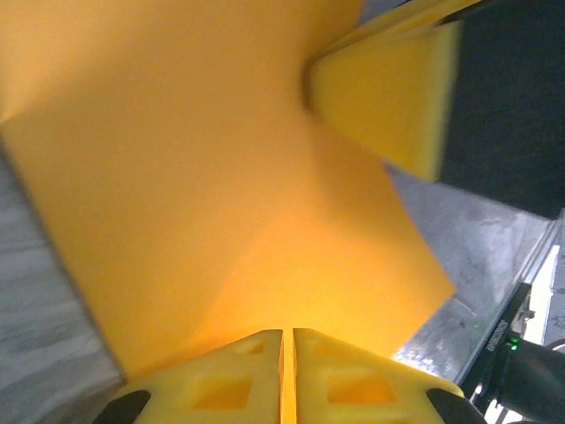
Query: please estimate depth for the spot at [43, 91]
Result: 0.063 meters
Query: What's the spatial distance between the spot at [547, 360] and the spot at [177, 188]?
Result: 0.362 meters
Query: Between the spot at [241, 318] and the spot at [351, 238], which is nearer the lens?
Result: the spot at [241, 318]
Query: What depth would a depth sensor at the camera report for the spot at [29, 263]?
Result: 0.067 meters
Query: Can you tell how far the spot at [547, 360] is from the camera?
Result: 0.325 meters
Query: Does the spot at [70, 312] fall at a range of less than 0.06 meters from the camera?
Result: no
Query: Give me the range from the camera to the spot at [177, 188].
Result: 0.085 meters
